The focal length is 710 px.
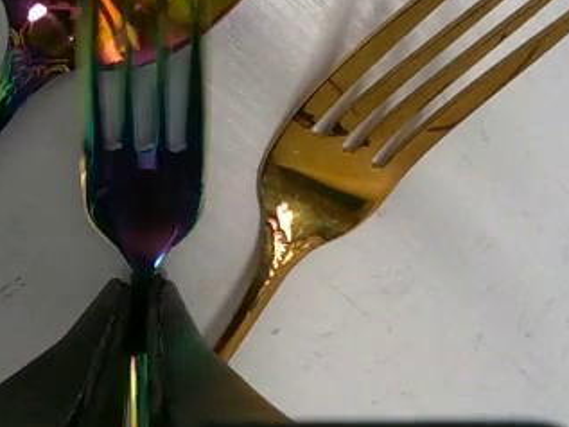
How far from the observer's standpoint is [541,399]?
18.2 centimetres

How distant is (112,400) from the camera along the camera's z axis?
82 millimetres

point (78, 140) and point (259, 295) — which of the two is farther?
point (259, 295)

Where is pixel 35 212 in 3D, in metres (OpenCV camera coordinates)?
(-0.050, 0.000, 0.135)

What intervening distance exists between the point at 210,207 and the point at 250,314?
0.026 meters

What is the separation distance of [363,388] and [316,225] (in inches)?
1.82

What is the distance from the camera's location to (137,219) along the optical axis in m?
0.126

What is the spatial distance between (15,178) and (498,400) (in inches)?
4.93

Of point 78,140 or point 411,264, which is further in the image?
point 411,264

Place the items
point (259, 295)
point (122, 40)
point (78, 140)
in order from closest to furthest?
point (122, 40) → point (78, 140) → point (259, 295)

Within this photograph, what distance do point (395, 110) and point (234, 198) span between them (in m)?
0.036

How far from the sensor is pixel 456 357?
171 millimetres

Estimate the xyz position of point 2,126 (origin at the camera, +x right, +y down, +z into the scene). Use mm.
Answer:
(-53, -16, 125)

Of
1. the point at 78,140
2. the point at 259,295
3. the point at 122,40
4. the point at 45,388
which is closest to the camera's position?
the point at 45,388

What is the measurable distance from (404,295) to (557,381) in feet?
0.159

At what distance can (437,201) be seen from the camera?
15.3 centimetres

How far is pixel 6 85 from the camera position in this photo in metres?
0.122

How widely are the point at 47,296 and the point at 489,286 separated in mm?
97

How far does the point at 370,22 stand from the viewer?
13.5cm

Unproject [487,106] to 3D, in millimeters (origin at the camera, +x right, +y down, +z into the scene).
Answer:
(39, -21, 147)

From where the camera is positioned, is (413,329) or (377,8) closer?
(377,8)

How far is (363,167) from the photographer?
144 mm

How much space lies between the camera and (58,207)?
0.136 m
